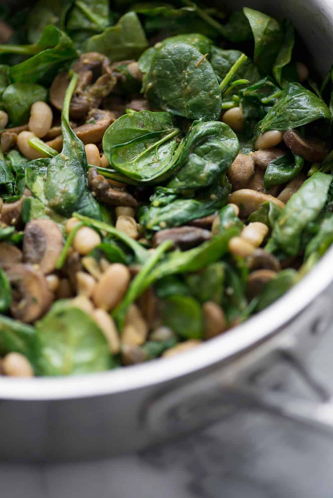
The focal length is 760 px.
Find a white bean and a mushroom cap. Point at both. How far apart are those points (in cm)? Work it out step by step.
White bean: at (40, 118), depth ≈ 36.1 cm
Mushroom cap: at (42, 244), depth ≈ 30.8 cm
Gap across the image ≈ 6.1 cm
Depth gap = 36.1 - 30.8 = 5.3 cm
Straight-line distance = sqrt(gap across the image^2 + depth gap^2) = sqrt(6.1^2 + 5.3^2) = 8.1 cm
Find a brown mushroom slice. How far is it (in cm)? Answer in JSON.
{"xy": [182, 236], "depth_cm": 30.7}
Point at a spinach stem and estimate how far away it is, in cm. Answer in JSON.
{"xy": [139, 283], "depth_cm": 28.7}
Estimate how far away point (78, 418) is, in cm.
26.5
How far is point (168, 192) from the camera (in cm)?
32.7
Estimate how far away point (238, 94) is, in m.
0.360
